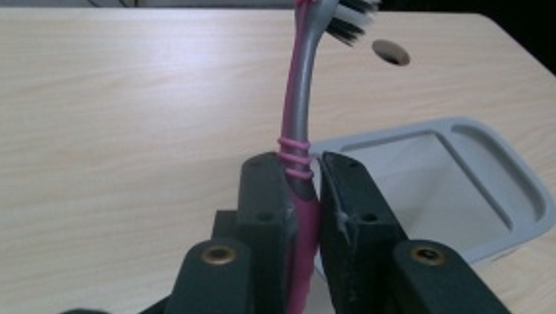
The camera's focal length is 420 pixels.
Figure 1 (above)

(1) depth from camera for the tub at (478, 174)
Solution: The range from the camera to the tub at (478, 174) is 22 centimeters.
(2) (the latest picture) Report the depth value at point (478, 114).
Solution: Point (478, 114) has a depth from the camera of 47 centimeters.
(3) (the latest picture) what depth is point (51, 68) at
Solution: The scene depth at point (51, 68) is 34 centimeters.
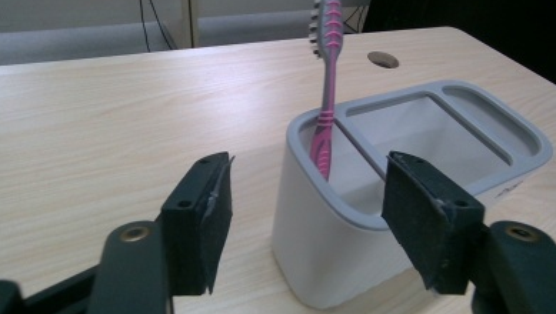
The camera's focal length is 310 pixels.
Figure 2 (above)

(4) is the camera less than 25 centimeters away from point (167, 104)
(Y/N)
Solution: N
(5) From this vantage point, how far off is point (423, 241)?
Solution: Point (423, 241) lies at roughly 8 centimeters from the camera.
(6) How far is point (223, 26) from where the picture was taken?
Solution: The z-distance from the camera to point (223, 26) is 154 centimeters.
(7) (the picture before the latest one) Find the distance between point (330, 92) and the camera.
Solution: The camera sees point (330, 92) at a depth of 42 centimeters.
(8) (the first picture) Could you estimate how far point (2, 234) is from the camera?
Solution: The distance from the camera to point (2, 234) is 24 centimeters.
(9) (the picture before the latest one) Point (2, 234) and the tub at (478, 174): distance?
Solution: Measured in 3D, the distance from point (2, 234) to the tub at (478, 174) is 27 centimeters.
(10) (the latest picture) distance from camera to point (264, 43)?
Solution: The distance from the camera to point (264, 43) comes out to 45 centimeters.
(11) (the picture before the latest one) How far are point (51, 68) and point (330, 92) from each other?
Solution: Going straight from point (51, 68) to point (330, 92) covers 25 centimeters.
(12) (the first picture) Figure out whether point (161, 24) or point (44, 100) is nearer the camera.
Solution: Comparing how far point (44, 100) and point (161, 24) are from the camera, the nearer is point (44, 100).
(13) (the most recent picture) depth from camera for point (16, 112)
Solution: Seen from the camera, point (16, 112) lies at a depth of 29 centimeters.
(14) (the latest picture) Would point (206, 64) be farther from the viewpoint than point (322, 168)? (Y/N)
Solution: Y
